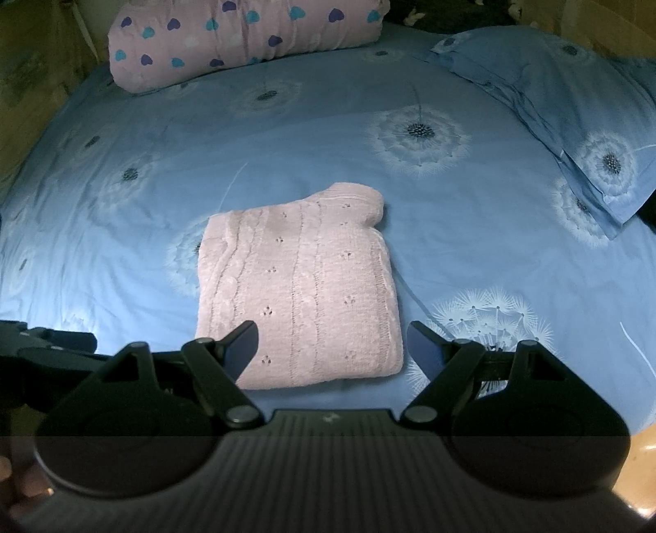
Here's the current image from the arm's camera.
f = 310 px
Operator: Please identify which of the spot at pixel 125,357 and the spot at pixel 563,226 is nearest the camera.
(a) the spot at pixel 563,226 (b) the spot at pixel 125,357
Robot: b
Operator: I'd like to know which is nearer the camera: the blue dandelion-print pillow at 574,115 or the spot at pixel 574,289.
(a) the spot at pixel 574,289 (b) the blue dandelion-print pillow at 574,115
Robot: a
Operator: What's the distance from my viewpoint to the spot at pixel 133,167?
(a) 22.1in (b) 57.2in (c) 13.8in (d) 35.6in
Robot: a
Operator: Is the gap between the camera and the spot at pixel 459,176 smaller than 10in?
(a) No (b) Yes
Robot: a
